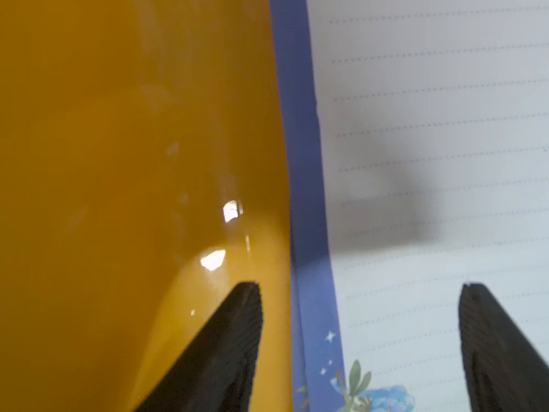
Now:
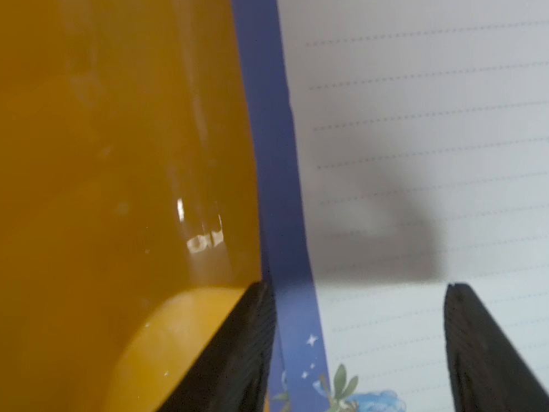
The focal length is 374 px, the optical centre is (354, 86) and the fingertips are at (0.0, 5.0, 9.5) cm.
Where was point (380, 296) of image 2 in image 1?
[392, 291]
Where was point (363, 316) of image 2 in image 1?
[377, 312]
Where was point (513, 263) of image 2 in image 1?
[516, 262]
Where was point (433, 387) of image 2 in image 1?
[442, 381]
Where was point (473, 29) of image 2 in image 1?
[477, 50]
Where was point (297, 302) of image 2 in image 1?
[317, 299]
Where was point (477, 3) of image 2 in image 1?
[480, 27]
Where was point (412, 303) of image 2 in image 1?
[422, 298]
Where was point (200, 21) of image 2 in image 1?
[244, 42]
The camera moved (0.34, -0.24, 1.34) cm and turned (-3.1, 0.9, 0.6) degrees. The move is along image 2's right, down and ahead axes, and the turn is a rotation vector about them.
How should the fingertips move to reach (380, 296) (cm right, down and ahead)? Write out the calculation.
Match in image 1: (392, 291)
Lens distortion: small
Without the rotation = (392, 291) rotated by (3.1, -0.9, -0.6) degrees = (387, 265)
Parallax in y = 265 - 296 = -31 px
Pixels from centre = 265 - 86 = 179 px
Depth = (focal length * move down - pixels from centre * move ahead) / parallax = (374 * (-0.24) - 179 * 1.34) / (-31) = (-89.76 - 239.86) / (-31) = -329.62 / (-31) = 10.6 cm
Right of the camera ≈ 0.7 cm
Down from the camera ≈ 5.6 cm
Offset = (right, down, depth) - fingertips = (0.7, 5.6, 10.6) - (0.0, 5.0, 9.5) = (0.7, 0.6, 1.1) cm
Is that point where the fingertips would close? maybe
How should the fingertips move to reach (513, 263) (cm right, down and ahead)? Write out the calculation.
Match in image 1: (516, 262)
Lens distortion: small
Without the rotation = (516, 262) rotated by (3.1, -0.9, -0.6) degrees = (507, 235)
Parallax in y = 235 - 263 = -28 px
Pixels from centre = 235 - 86 = 149 px
Depth = (focal length * move down - pixels from centre * move ahead) / parallax = (374 * (-0.24) - 149 * 1.34) / (-28) = (-89.76 - 199.66) / (-28) = -289.42 / (-28) = 10.3 cm
Right of the camera ≈ 4.4 cm
Down from the camera ≈ 4.6 cm
Offset = (right, down, depth) - fingertips = (4.4, 4.6, 10.3) - (0.0, 5.0, 9.5) = (4.4, -0.4, 0.8) cm
Is that point where the fingertips would close? maybe
